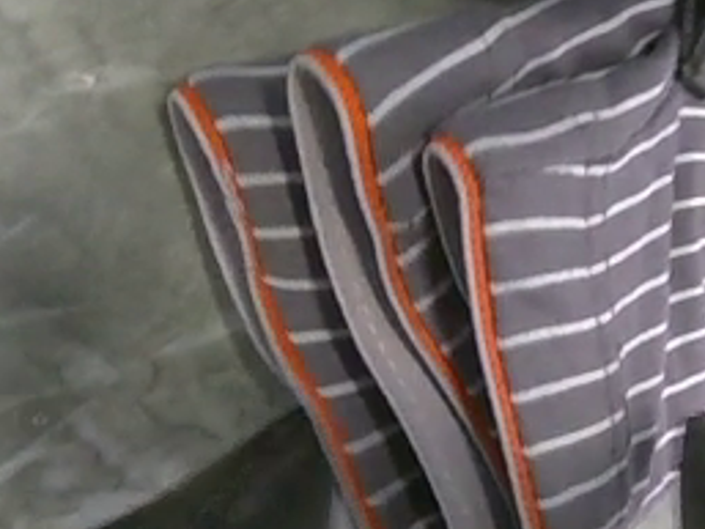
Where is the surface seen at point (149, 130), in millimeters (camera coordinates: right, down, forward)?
(-25, -17, 144)

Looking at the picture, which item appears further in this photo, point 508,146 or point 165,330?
point 165,330

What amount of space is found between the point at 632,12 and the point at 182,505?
8.8 centimetres

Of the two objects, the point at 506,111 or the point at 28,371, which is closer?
the point at 506,111

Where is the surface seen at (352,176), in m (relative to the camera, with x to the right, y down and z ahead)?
(0.000, -0.009, 0.119)

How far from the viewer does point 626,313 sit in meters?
0.134

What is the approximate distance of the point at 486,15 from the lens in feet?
0.439

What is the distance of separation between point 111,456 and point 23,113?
0.154 feet

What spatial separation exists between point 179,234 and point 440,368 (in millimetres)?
45

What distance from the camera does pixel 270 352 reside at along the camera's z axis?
0.141 meters

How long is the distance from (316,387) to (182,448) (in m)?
0.031

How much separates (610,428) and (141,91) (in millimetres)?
72

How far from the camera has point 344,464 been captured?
135mm

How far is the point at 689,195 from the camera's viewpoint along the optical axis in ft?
0.525

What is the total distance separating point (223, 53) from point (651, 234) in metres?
0.061

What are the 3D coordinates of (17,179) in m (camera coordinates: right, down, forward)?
(-0.040, -0.010, 0.141)

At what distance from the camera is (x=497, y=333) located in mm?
117

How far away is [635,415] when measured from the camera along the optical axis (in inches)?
5.51

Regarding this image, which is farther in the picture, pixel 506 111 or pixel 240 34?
pixel 240 34

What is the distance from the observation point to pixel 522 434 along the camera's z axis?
118mm

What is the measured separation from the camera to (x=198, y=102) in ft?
0.452
